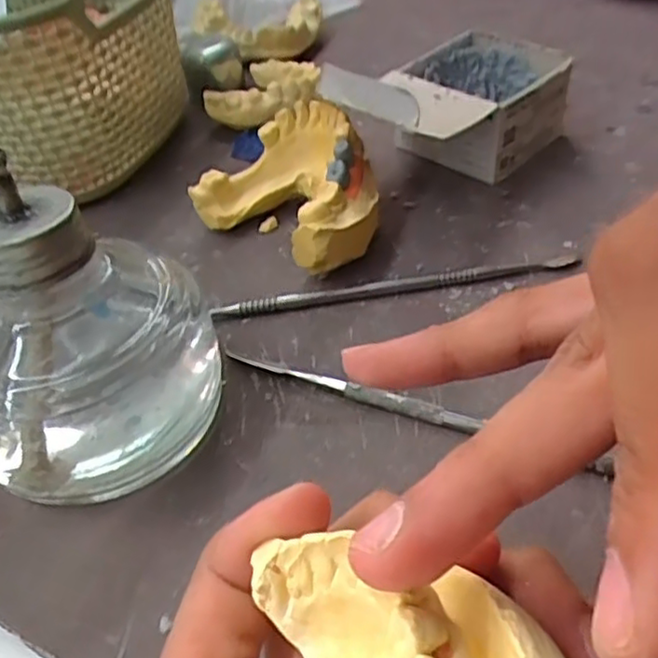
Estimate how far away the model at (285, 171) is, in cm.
26.0
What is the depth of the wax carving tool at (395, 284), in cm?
24.3
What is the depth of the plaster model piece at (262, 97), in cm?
34.1
